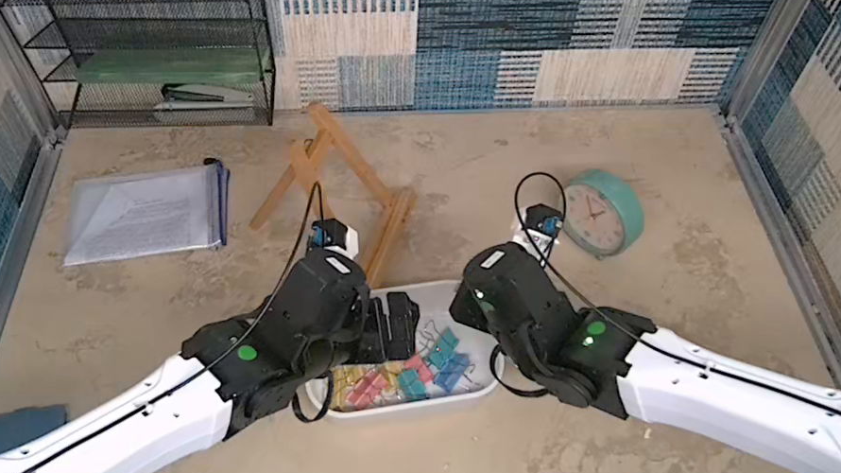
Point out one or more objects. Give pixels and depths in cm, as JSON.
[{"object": "black stapler on shelf", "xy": [178, 93], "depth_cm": 112.9}, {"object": "black mesh shelf rack", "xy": [102, 58], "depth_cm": 111.6}]
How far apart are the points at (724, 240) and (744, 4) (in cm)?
36.9
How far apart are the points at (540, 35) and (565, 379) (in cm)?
69.8
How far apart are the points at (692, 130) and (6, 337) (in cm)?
110.9
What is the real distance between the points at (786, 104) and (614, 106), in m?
0.261
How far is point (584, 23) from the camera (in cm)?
113.5
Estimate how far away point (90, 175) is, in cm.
115.2
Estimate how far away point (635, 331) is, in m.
0.595
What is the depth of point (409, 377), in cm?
90.2
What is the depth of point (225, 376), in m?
0.564
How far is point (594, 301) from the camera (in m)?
0.995
